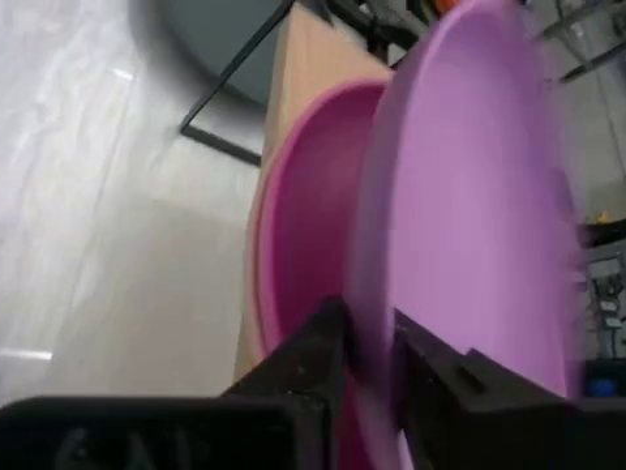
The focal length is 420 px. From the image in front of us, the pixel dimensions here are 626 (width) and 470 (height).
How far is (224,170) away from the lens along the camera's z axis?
342mm

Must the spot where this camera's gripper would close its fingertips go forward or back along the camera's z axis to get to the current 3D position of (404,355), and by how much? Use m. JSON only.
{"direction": "back", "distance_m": 0.027}

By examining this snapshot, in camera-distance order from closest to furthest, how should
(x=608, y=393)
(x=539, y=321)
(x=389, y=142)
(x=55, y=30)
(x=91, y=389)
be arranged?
(x=389, y=142)
(x=539, y=321)
(x=91, y=389)
(x=55, y=30)
(x=608, y=393)

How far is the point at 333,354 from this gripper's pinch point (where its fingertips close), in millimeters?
37

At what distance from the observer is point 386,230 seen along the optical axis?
96mm

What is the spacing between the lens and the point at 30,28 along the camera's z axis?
277 millimetres

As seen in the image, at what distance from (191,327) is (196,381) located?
0.119 ft

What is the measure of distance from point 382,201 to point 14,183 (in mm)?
243

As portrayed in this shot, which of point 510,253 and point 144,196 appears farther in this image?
point 144,196

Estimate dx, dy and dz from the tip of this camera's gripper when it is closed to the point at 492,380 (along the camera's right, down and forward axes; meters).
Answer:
(0.015, 0.003, -0.046)

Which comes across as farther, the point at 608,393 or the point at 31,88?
the point at 608,393

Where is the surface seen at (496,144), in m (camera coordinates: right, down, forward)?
(0.085, -0.042, 0.195)

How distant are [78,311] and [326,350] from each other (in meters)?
0.228

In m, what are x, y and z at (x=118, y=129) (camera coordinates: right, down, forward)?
(-0.136, -0.073, 0.295)

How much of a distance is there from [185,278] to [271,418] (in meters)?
0.276

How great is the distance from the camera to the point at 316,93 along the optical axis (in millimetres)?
206

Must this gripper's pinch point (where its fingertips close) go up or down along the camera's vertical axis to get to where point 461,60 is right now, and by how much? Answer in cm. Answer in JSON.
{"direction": "up", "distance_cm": 8.9}

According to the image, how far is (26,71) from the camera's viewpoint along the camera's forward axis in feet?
0.879

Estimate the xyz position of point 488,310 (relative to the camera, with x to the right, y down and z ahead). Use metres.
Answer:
(0.078, 0.033, 0.187)

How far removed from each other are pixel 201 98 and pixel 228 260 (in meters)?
0.123

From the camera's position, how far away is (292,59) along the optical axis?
0.205 m

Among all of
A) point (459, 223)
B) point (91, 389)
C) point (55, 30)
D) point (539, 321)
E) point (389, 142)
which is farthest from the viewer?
point (55, 30)

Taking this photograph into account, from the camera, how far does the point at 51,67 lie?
0.279 m

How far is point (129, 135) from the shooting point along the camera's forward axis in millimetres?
300

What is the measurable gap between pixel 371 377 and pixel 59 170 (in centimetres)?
25.4

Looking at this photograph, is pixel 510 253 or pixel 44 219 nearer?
pixel 510 253

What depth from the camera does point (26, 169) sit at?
0.253 m
